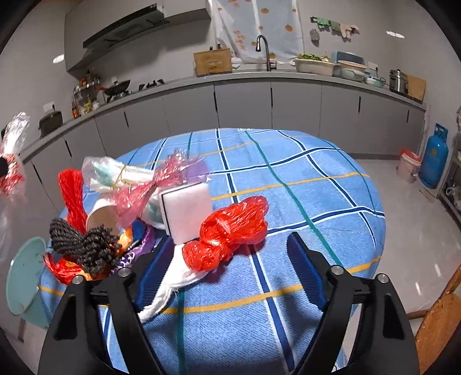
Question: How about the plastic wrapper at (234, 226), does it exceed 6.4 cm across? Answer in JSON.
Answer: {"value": false}

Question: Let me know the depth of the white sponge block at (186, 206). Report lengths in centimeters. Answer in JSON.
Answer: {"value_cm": 18.3}

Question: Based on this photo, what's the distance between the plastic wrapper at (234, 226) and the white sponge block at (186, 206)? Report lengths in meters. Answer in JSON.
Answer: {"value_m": 0.055}

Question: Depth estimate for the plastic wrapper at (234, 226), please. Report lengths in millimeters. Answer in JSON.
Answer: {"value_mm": 167}

